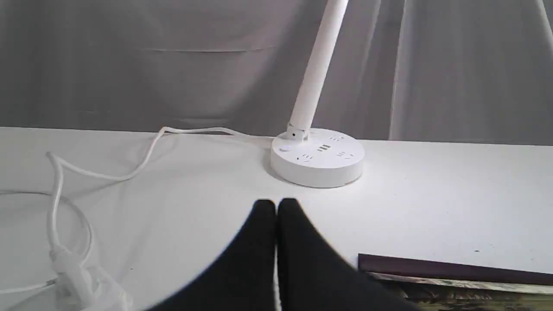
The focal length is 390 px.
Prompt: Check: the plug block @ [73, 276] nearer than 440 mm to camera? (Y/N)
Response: Y

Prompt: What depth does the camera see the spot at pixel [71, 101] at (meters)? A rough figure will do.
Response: 1.50 m

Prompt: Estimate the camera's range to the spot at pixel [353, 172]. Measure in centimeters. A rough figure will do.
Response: 56 cm

